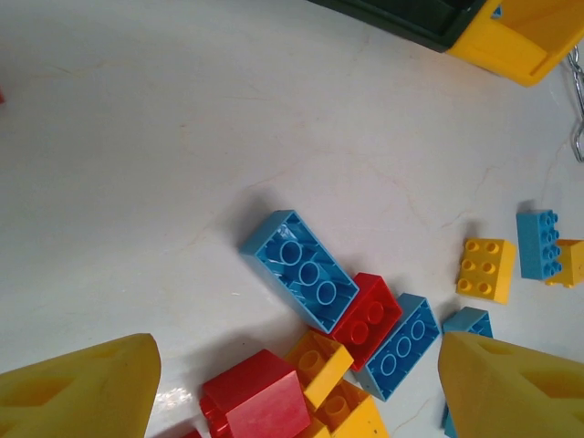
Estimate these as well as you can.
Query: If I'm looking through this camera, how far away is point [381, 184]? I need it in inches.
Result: 10in, roughly.
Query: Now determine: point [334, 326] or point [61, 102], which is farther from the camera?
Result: My answer is point [334, 326].
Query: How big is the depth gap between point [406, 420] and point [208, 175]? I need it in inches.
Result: 3in, approximately.
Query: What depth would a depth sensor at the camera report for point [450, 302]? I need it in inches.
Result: Looks like 11in.
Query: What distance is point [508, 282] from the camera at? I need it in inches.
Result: That's 11in.
